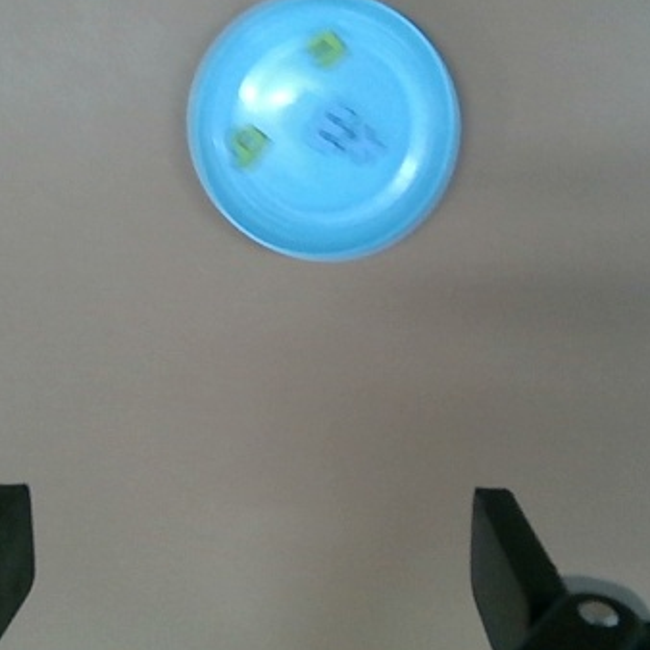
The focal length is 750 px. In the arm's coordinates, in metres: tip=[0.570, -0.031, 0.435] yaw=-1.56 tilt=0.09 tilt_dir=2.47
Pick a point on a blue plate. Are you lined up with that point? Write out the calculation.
Blue plate: pixel (324, 106)
Spot straight below the gripper: (314, 245)
Error right in the image ~ 0.008 m
Error up in the image ~ 0.106 m
Image right, in the arm's axes = (cos(yaw), sin(yaw)) = (cos(-1.56), sin(-1.56)) = (0.011, -1.000)
Image up, in the arm's axes = (-sin(yaw), cos(yaw)) = (1.000, 0.011)
Move = error right * image right + error up * image up = 0.008 * (0.011, -1.000) + 0.106 * (1.000, 0.011) = (0.106, -0.007) m
Goal = tip + move = (0.570, -0.031) + (0.106, -0.007) = (0.676, -0.038) m
Distance to move = sqrt(0.106**2 + (-0.007)**2) = 0.106 m
Lined up (within 0.02 m)? 0.106 >= 0.02, so no
